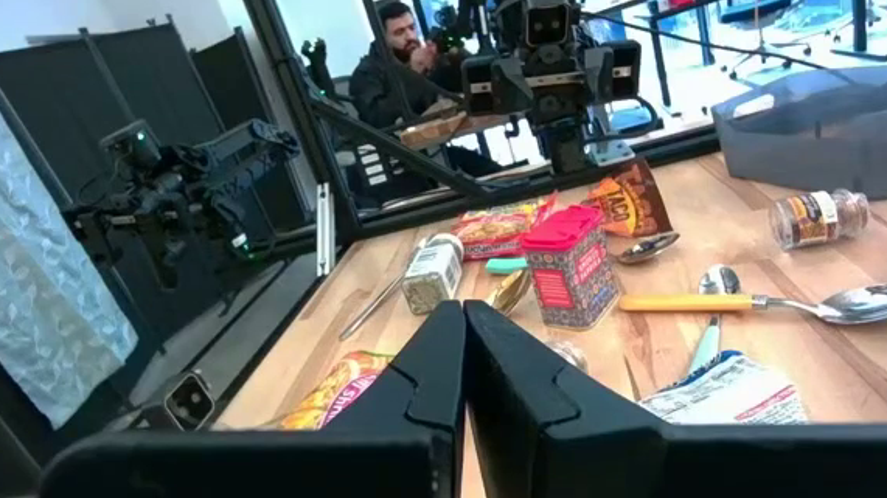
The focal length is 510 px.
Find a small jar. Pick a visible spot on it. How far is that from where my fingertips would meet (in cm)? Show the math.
Where the fingertips would meet: at (473, 329), depth: about 10.9 cm
Small jar: at (817, 216), depth: about 39.3 cm
Forward = object depth - fingertip depth = 39.3 - 10.9 = 28.4 cm
Right of the fingertips: about 29.9 cm
Down from the fingertips: about -3.9 cm
Straight-line distance = sqrt(forward^2 + right^2 + down^2) = sqrt(28.4^2 + 29.9^2 + (-3.9)^2) = 41.4 cm
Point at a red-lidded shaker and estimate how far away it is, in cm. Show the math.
Position in the image: (566, 242)
Opposite edges: (557, 213), (589, 325)
Apparent size = sqrt((589 - 557)^2 + (325 - 213)^2) = 116 px
Actual size: about 9.5 cm
Depth = focal length * actual size / apparent size = 510 * 9.5 / 116 = 41.8 cm
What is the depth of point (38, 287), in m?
1.717
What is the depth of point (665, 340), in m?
0.367
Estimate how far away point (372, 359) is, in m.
0.396
